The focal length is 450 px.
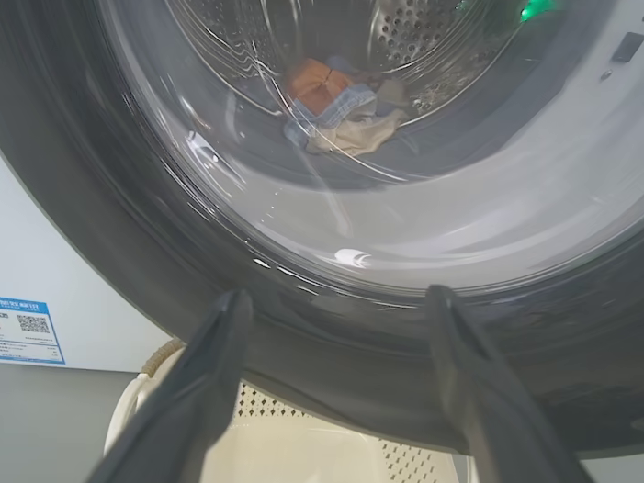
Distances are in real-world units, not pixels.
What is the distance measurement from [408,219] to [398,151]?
0.061m

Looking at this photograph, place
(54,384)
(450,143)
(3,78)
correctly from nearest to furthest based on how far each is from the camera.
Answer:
(3,78)
(450,143)
(54,384)

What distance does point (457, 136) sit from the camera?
1.127 feet

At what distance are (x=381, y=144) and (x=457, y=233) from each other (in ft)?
0.343

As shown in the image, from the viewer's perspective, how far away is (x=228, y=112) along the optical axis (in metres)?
0.336

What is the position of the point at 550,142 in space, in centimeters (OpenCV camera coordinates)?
(18.2, -7.8, 34.0)

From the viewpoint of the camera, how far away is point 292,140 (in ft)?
1.180

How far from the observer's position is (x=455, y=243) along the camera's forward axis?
0.388m

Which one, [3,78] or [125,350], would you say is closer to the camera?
[3,78]

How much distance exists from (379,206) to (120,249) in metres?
0.198

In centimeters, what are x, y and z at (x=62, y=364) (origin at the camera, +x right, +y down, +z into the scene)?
(-26.3, 12.5, 47.7)

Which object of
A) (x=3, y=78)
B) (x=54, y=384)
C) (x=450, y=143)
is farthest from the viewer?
(x=54, y=384)

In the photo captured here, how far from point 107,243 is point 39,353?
0.237 meters

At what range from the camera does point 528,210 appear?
369 mm

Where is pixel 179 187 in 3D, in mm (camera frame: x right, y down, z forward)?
(-94, -36, 305)

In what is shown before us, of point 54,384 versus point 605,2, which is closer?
point 605,2

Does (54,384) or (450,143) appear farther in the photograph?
(54,384)

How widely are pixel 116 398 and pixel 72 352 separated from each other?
74 millimetres

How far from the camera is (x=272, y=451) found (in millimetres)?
494

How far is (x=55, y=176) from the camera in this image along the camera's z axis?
0.929ft

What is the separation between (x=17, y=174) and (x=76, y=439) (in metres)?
0.302

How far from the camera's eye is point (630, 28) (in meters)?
0.281

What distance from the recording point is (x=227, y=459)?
47.8 centimetres
